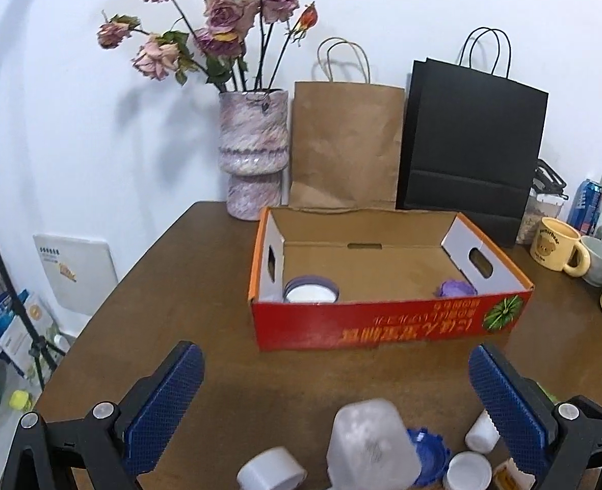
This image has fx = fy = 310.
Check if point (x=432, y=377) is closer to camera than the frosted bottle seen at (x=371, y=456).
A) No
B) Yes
A)
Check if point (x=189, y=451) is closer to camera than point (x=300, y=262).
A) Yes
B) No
A)
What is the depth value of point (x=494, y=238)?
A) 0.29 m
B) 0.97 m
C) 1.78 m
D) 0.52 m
D)
